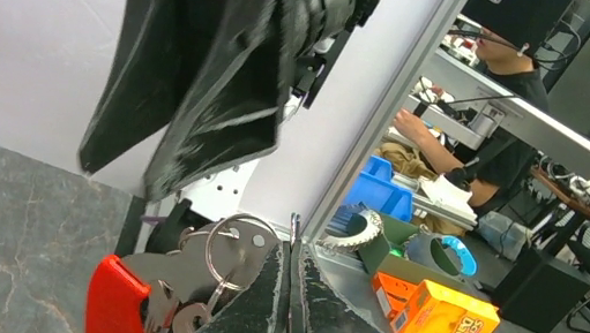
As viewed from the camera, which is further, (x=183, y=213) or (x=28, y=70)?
(x=28, y=70)

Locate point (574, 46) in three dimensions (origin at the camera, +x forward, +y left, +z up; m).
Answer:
(4.701, -2.626, 1.128)

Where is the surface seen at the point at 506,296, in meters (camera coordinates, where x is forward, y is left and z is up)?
(3.031, -1.307, -0.808)

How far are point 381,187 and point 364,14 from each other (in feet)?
2.404

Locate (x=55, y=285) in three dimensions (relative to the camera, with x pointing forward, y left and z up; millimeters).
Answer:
(564, 274, -136)

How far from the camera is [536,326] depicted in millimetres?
3021

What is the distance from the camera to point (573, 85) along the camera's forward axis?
15.101 feet

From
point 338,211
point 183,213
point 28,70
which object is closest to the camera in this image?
point 183,213

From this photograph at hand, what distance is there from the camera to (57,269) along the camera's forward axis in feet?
1.920

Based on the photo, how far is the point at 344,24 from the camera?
1.131 feet

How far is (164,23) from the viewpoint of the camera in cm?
25.2

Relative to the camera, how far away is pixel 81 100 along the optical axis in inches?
30.39

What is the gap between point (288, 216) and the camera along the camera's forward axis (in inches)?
35.81

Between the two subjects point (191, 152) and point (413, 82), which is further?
point (413, 82)

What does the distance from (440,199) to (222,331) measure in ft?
4.671

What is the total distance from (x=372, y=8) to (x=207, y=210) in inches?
10.39

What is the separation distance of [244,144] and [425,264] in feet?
2.691

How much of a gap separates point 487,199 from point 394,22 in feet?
2.795

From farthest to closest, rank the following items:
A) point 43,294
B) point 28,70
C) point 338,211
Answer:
point 338,211, point 28,70, point 43,294

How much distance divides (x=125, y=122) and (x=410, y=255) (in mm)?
882

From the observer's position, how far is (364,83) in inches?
32.33

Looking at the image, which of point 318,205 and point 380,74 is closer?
point 380,74

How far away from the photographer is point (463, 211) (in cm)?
143.7
